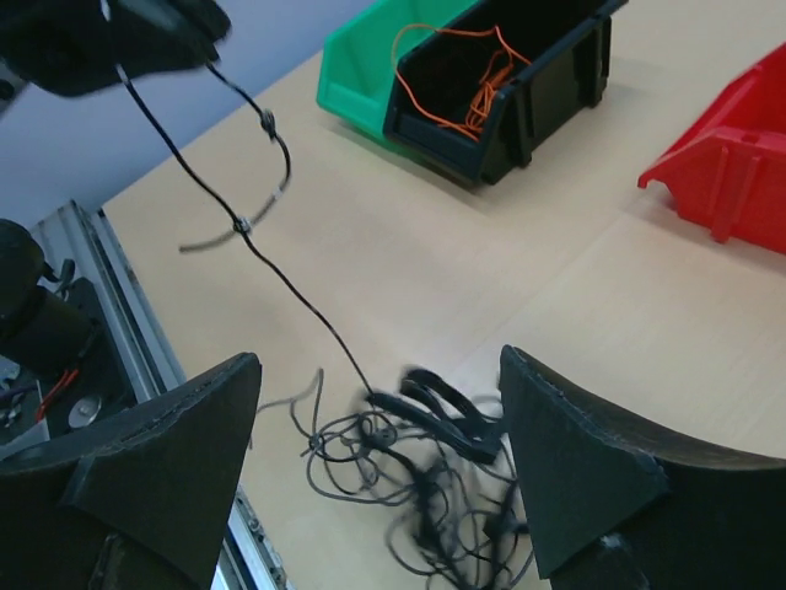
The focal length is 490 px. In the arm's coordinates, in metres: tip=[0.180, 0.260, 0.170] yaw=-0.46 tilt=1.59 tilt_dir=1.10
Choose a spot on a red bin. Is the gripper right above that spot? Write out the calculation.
Red bin: pixel (725, 171)
Where the gripper would land: (475, 511)
Offset right in the image: about 0.170 m
Offset up in the image: about 0.142 m
Image right, in the arm's axes = (cos(yaw), sin(yaw)) = (cos(-0.46), sin(-0.46)) = (0.896, -0.444)
Image up, in the arm's axes = (-sin(yaw), cos(yaw)) = (0.444, 0.896)
Move = offset right * image right + offset up * image up = 0.170 * (0.896, -0.444) + 0.142 * (0.444, 0.896) = (0.215, 0.052) m
Target = tip + move = (0.180, 0.260) + (0.215, 0.052) = (0.395, 0.312) m
Distance to move = sqrt(0.215^2 + 0.052^2) = 0.221 m
Lined up (within 0.02 m)? 0.221 >= 0.02, so no
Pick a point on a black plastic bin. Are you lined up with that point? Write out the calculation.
Black plastic bin: pixel (560, 86)
Where the gripper would land: (475, 511)
Offset right in the image: about 0.114 m
Offset up in the image: about 0.288 m
Image right, in the arm's axes = (cos(yaw), sin(yaw)) = (cos(-0.46), sin(-0.46)) = (0.896, -0.444)
Image up, in the arm's axes = (-sin(yaw), cos(yaw)) = (0.444, 0.896)
Move = offset right * image right + offset up * image up = 0.114 * (0.896, -0.444) + 0.288 * (0.444, 0.896) = (0.230, 0.207) m
Target = tip + move = (0.180, 0.260) + (0.230, 0.207) = (0.410, 0.467) m
Distance to move = sqrt(0.230^2 + 0.207^2) = 0.309 m
Lined up (within 0.02 m)? 0.309 >= 0.02, so no
